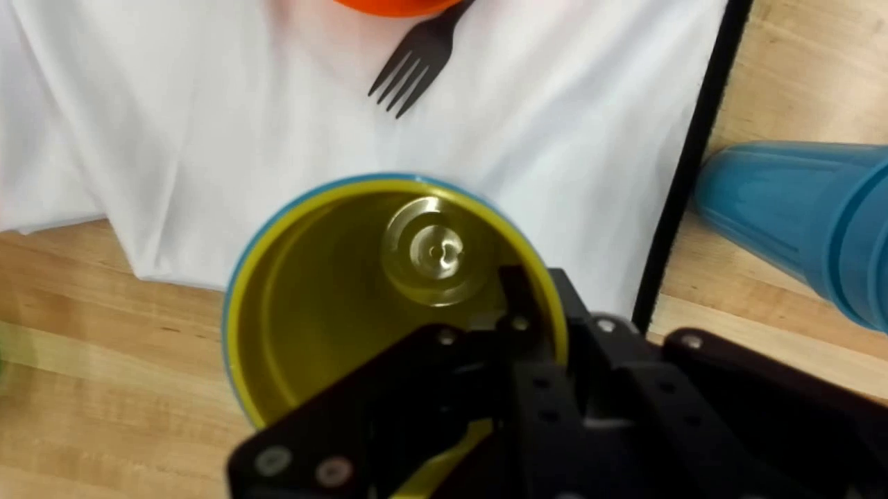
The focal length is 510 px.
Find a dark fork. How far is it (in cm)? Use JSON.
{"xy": [420, 56], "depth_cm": 27.1}
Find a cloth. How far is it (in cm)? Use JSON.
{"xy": [211, 115], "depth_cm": 27.5}
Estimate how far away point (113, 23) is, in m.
0.259
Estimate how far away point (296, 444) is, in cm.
8.5
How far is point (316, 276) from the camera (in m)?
0.193
